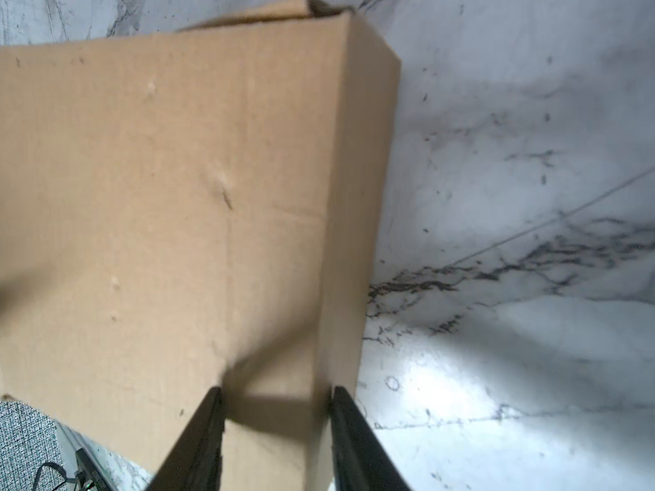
Q1. how far the spot at (148, 425) from the spot at (483, 92)
(A) 1.6cm
(B) 3.5cm
(C) 15.3cm
(D) 7.3cm
A1. (C)

Q2. Let me check the distance from the spot at (623, 185) to the spot at (503, 257).
(A) 1.0cm
(B) 1.7cm
(C) 3.0cm
A2. (C)

Q3. Depth of the spot at (503, 257) from the viewer?
(A) 19.6cm
(B) 10.0cm
A3. (B)

Q4. Depth-wise, which is further back, the spot at (494, 283) or the spot at (285, 161)?
(A) the spot at (285, 161)
(B) the spot at (494, 283)
A4. (B)

